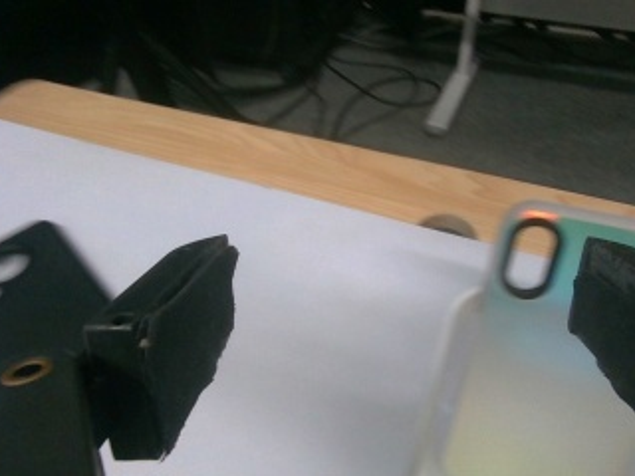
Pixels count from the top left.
[INFO] farther from camera (the point at (x=185, y=369) vs the pale iridescent phone case near (x=574, y=377)): pale iridescent phone case near (x=574, y=377)
[INFO] dist the point at (x=74, y=80) to the pale iridescent phone case near (x=574, y=377) (centimeters): 162.5
[INFO] lens-to-point at (x=431, y=22) distance (centimeters): 184.4
[INFO] sensor-to-point at (x=151, y=443) distance (centimeters): 7.0
[INFO] dist the point at (x=431, y=22) to the point at (x=185, y=369) (centimeters): 208.2
[INFO] the point at (x=74, y=80) rearward offset from the point at (x=12, y=272) (centimeters): 110.1
[INFO] camera depth of the point at (x=38, y=68) (centimeters): 131.2
